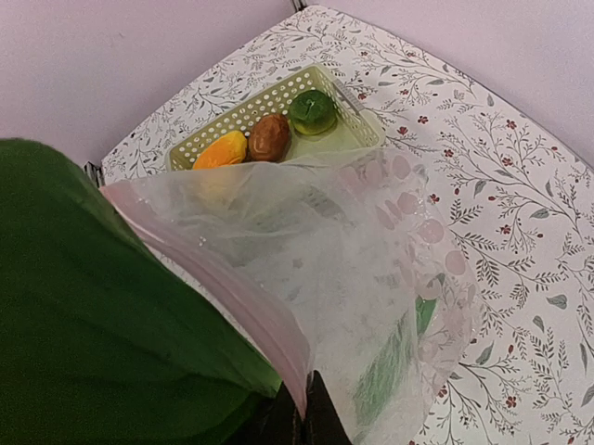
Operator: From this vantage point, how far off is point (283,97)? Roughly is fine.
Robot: 49 cm.
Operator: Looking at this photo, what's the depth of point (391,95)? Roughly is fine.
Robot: 49 cm.
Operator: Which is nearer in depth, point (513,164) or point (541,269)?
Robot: Point (541,269).
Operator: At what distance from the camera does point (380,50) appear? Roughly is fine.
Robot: 55 cm.
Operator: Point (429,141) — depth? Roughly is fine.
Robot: 43 cm.
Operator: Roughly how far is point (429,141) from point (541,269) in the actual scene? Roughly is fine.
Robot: 24 cm.
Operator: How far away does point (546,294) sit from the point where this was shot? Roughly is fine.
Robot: 30 cm.
